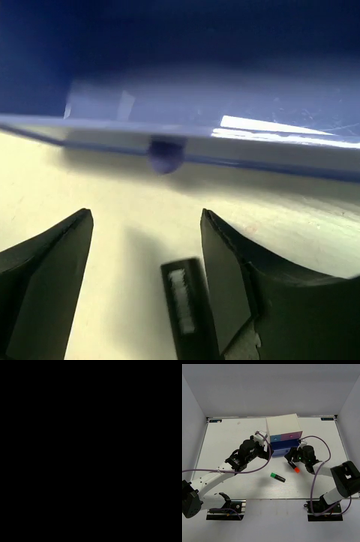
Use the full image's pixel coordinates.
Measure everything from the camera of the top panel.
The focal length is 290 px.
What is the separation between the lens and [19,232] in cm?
23.6

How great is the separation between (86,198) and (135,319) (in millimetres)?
91

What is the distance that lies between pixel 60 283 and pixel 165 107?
0.133 m

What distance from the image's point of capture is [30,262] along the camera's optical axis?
7.9 cm

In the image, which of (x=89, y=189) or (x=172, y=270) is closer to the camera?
(x=172, y=270)

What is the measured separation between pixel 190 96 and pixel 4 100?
0.387 feet

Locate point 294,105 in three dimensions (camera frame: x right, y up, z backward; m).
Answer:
(0.063, 0.041, -0.166)

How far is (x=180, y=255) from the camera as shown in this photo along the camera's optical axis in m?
0.180

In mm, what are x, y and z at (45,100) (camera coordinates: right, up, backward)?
(-97, 57, -204)

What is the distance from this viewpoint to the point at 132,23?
0.215m

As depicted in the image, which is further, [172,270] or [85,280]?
[85,280]

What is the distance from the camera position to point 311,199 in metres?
0.157

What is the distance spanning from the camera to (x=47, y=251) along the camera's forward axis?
8.8 cm

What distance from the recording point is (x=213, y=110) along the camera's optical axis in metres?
0.184

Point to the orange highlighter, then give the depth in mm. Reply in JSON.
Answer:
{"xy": [182, 306], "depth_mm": 162}

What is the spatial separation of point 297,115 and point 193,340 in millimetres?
134

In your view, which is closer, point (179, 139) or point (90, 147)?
point (179, 139)

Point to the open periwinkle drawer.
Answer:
[107, 135]

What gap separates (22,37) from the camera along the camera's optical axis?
0.593ft
